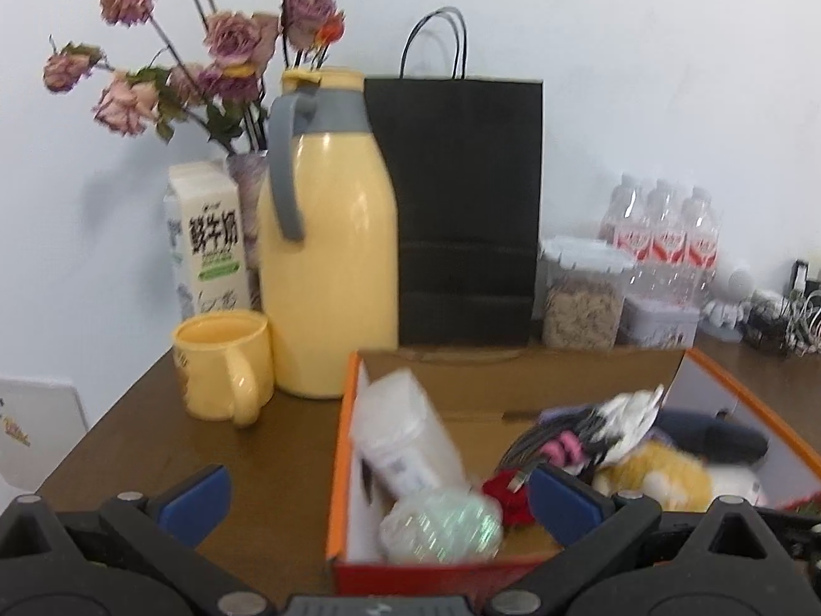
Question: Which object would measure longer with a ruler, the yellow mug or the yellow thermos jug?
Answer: yellow thermos jug

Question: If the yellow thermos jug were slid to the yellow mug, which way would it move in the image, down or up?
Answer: down

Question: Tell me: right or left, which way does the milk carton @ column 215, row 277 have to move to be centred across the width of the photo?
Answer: right

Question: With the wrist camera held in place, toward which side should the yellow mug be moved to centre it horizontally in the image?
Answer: right

